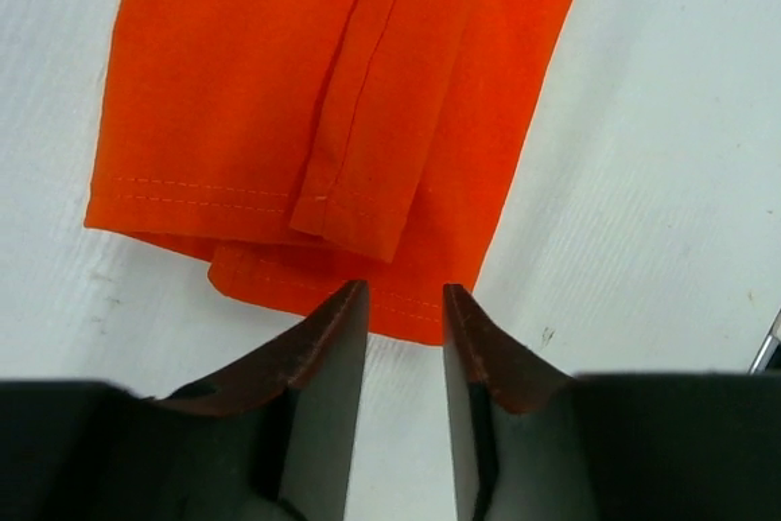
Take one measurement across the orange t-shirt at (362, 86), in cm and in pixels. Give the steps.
Actual span: about 15.6 cm
Opposite edges: (114, 28), (527, 126)
Span in the image = sqrt((527 - 114)^2 + (126 - 28)^2) = 424 px
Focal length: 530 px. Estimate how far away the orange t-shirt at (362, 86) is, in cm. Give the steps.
Distance from the camera = focal length * actual span / span in the image = 530 * 15.6 / 424 = 19.5 cm
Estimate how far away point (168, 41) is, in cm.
17.3
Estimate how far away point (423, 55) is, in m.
0.19
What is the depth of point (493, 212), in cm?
22.1
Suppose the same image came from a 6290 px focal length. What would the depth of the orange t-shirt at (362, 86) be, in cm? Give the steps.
Distance from the camera = focal length * actual span / span in the image = 6290 * 15.6 / 424 = 231.4 cm
